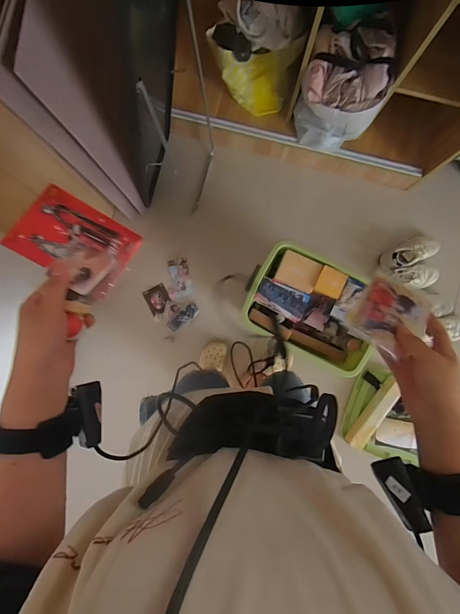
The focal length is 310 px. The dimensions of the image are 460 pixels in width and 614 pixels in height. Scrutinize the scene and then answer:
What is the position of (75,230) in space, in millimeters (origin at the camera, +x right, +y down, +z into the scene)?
(-191, -94, 384)

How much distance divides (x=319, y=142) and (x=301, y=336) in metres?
0.757

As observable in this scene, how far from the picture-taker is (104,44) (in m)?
0.802

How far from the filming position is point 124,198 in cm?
114.6

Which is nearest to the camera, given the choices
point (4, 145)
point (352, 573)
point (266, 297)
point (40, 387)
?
point (352, 573)

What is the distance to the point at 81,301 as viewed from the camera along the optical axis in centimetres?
34.6

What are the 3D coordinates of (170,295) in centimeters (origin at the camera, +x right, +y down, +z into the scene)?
(-25.6, -5.0, 132.8)

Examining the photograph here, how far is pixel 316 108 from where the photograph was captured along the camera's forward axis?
1034mm

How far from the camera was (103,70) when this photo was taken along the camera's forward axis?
0.832 m

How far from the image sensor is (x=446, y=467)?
315 millimetres

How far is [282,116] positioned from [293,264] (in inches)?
24.87

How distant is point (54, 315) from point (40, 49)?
2.182 ft

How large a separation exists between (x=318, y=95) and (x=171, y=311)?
941 millimetres

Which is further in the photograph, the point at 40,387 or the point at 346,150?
the point at 346,150

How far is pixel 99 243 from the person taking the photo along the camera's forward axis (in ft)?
1.288

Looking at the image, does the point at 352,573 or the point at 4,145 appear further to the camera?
the point at 4,145

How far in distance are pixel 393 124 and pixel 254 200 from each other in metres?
0.622

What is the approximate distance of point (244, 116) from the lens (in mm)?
1274

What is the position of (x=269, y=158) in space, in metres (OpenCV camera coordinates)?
(0.169, -0.644, 1.344)

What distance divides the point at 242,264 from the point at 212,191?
0.371m

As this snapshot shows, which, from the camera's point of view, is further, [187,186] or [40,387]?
[187,186]

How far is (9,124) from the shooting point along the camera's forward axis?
67.5 cm

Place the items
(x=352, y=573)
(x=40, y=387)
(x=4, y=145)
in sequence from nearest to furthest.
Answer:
(x=352, y=573)
(x=40, y=387)
(x=4, y=145)
